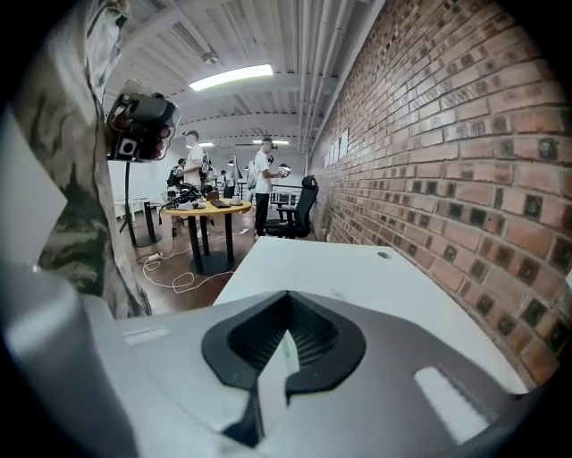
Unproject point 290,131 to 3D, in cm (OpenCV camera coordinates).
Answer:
(6.6, -308.3, 390.0)

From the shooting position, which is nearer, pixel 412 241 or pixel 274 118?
pixel 412 241

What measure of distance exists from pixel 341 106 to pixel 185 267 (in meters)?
2.688

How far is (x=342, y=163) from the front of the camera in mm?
1292

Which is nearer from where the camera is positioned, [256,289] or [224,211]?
[256,289]

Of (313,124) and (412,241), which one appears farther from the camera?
(313,124)

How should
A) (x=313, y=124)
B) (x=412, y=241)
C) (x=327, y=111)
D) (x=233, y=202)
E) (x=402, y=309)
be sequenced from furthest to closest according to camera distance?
(x=313, y=124) → (x=327, y=111) → (x=233, y=202) → (x=412, y=241) → (x=402, y=309)

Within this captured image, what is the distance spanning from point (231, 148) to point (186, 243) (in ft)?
13.936

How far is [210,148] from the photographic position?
179.28 inches

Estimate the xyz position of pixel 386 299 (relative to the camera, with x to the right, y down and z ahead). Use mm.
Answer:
(229, 170, 250)

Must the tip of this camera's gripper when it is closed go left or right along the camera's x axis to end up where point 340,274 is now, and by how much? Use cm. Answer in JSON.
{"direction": "right", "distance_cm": 15.3}

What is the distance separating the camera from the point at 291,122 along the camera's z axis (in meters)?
3.075

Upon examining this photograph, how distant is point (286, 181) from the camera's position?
15.852 feet

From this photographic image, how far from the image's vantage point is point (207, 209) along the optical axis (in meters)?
1.035

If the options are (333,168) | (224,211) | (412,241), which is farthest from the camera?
(333,168)

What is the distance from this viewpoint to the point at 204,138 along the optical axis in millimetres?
4265

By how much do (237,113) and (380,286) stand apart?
448.3cm

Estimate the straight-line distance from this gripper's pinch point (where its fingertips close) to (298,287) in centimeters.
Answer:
20.6

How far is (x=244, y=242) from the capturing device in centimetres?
213.3

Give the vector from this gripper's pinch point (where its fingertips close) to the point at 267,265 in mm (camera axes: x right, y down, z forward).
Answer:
(-50, 58, 264)

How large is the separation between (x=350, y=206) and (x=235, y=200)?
107.9cm

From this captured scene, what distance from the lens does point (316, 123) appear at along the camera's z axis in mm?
2879

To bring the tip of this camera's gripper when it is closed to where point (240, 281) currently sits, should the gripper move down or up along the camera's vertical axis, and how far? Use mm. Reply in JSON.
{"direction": "down", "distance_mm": 78}

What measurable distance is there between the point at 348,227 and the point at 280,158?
4.237m

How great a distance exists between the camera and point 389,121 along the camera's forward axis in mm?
505

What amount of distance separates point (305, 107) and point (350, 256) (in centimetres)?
307.1

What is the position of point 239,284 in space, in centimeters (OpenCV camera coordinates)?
(-11.0, 13.3, 28.6)
